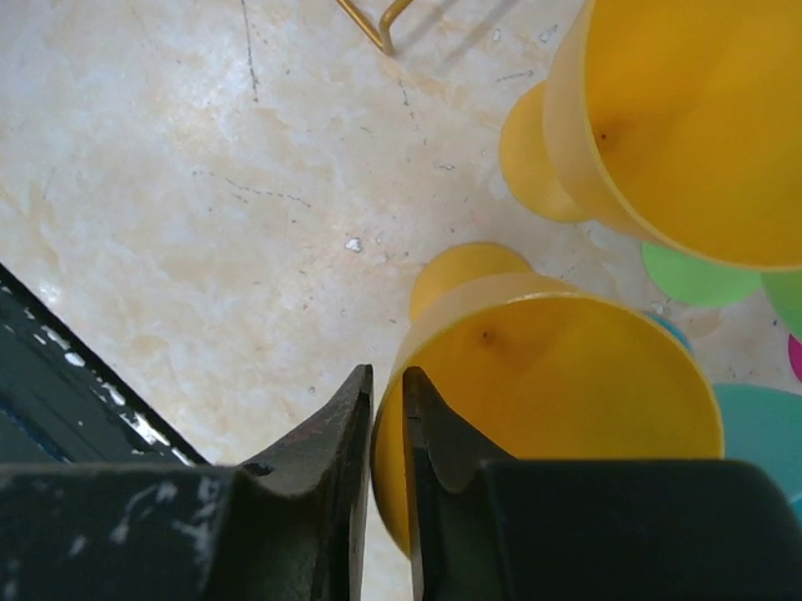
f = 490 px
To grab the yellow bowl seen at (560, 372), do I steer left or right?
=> right
